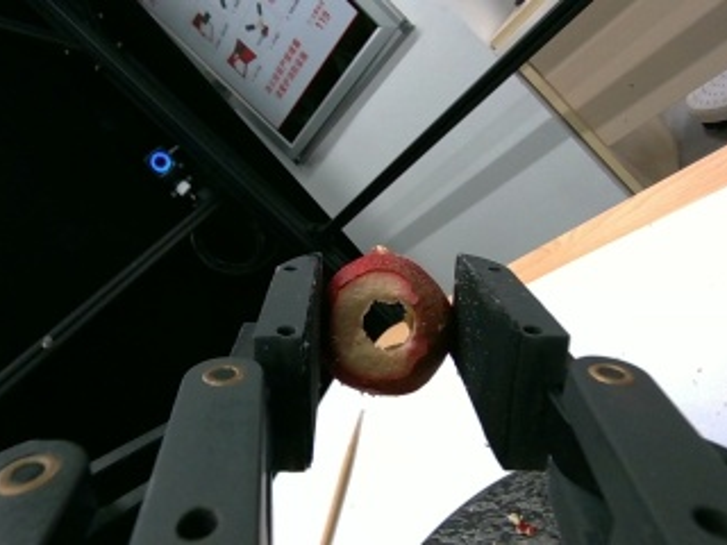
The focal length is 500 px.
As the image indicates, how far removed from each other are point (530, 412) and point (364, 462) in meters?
0.36

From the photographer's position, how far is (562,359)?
2.82 inches

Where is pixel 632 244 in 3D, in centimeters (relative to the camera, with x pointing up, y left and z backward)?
(1.9, -18.0, -33.3)

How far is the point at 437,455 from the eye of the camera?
1.082 feet

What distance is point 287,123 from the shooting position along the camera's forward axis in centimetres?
153.6

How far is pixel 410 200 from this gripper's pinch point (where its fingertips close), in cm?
147.8

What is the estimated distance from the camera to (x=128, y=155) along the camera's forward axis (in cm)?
137.3

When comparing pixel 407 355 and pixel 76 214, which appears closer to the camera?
pixel 407 355

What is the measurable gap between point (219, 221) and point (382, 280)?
1441 millimetres

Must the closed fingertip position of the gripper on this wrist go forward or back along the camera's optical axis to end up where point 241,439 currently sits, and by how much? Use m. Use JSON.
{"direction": "back", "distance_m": 0.057}

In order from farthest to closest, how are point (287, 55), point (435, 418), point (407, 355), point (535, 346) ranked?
point (287, 55)
point (435, 418)
point (407, 355)
point (535, 346)

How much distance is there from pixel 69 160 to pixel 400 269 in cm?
144.0

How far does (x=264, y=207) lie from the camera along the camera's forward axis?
4.586ft

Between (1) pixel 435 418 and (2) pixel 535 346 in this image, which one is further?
(1) pixel 435 418

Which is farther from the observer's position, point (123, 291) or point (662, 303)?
point (123, 291)

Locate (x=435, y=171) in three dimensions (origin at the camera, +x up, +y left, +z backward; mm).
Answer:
(302, -213, -1477)

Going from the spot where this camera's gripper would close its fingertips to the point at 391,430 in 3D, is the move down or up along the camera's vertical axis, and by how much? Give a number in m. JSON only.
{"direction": "down", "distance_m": 0.126}

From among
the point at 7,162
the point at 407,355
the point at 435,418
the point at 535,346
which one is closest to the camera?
the point at 535,346

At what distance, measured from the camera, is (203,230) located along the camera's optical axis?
1418mm

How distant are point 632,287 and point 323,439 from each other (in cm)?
34.6

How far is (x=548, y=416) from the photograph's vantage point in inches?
2.85

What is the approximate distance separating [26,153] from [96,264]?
329 millimetres

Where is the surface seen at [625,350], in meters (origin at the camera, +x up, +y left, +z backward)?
(-0.041, -0.138, -0.262)

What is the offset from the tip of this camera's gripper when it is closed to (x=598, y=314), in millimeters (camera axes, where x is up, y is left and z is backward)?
(-19, -138, -193)

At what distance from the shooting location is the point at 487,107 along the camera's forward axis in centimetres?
131.8

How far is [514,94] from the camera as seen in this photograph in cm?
127.2

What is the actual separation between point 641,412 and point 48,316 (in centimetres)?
130.2
